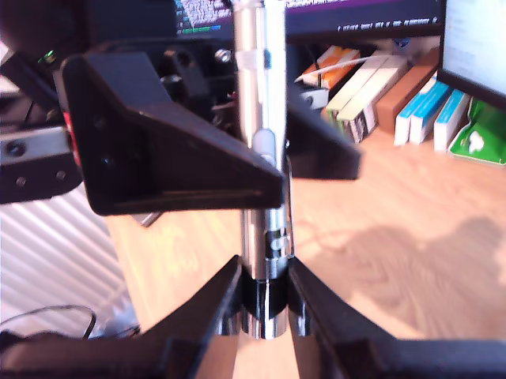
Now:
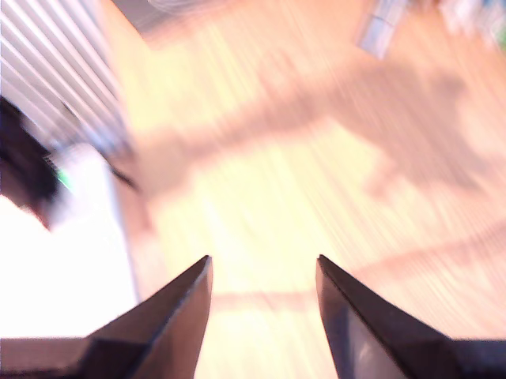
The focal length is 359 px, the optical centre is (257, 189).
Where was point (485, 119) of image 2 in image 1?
[474, 231]
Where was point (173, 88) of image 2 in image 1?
[177, 267]
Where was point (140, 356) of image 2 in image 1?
on the gripper
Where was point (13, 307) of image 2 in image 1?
out of view
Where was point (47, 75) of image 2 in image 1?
[71, 270]
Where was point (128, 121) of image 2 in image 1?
[139, 311]
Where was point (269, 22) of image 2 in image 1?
hidden
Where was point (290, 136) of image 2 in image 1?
hidden
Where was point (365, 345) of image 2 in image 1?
on the gripper
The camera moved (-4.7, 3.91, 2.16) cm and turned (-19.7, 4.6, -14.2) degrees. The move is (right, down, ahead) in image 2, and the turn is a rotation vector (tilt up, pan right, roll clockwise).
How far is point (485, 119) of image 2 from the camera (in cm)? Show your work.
Match in image 1: (474, 231)
Lens distortion: small
Corrected for the turn = (474, 231) rotated by (19.7, -4.6, 14.2) degrees = (435, 155)
Disparity in x = 435 - 485 = -50 px
Pixels from centre = 435 - 257 = 178 px
Depth = (focal length · move right - pixels from centre · move ahead) / disparity = (359 · (-4.7) - 178 · 2.16) / (-50) = (-1687.3 - 384.48) / (-50) = -2071.78 / (-50) = 41.4 cm
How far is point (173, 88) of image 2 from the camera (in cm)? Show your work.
Match in image 1: (177, 267)
Lens distortion: small
Corrected for the turn = (177, 267) rotated by (19.7, -4.6, 14.2) degrees = (145, 118)
Disparity in y = 118 - 88 = 30 px
Pixels from centre = 118 - 189 = -71 px
Depth = (focal length · move down - pixels from centre · move ahead) / disparity = (359 · 3.91 - (-71) · 2.16) / 30 = (1403.69 - (-153.36)) / 30 = 1557.05 / 30 = 51.9 cm
